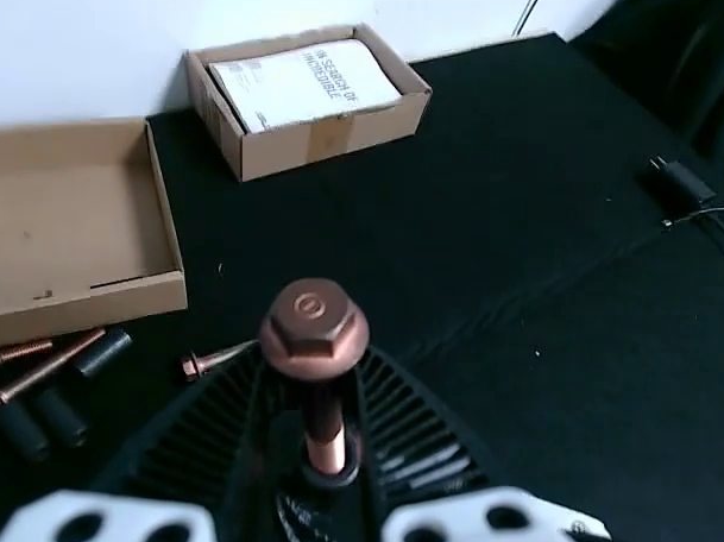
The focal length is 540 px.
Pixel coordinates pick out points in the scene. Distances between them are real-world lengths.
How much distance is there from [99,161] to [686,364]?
46.1 centimetres

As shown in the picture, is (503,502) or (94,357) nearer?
(503,502)

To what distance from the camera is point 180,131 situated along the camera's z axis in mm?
412

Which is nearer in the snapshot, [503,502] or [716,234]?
[503,502]

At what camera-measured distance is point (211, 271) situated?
0.356m

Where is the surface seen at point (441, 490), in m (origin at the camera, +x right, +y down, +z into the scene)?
(0.012, 0.033, 0.083)

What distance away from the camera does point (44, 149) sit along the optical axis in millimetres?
355

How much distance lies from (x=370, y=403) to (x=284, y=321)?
24 millimetres

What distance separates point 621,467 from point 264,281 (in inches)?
10.43

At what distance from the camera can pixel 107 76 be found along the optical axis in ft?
1.279

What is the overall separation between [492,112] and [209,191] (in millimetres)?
288

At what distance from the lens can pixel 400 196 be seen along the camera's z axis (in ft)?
1.437

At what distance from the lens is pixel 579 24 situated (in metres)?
0.681

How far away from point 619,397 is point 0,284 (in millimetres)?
410

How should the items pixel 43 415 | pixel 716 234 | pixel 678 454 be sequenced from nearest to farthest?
1. pixel 43 415
2. pixel 678 454
3. pixel 716 234

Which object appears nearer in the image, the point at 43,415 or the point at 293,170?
the point at 43,415

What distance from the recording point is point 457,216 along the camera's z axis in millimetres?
442

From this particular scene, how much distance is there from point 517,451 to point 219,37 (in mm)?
368

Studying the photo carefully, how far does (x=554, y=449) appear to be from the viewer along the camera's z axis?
1.162ft

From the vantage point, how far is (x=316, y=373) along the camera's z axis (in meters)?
0.106

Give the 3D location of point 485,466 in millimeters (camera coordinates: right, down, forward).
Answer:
(19, 30, 85)

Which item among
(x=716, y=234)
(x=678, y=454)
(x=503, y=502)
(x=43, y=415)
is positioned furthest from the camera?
(x=716, y=234)

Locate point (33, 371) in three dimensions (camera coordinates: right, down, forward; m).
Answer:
(-0.171, 0.052, 0.278)
